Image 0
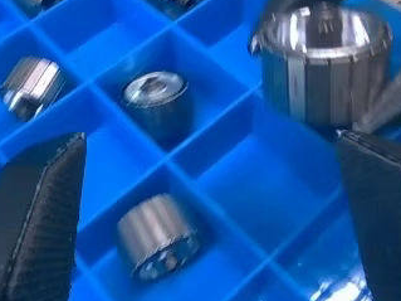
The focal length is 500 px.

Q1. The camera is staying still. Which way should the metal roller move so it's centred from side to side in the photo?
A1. left

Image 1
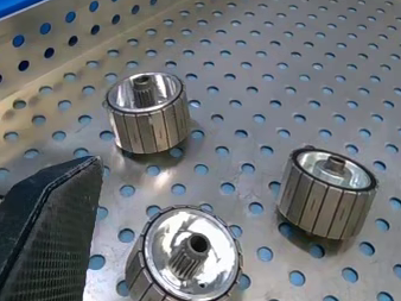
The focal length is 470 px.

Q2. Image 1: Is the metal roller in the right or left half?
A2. right

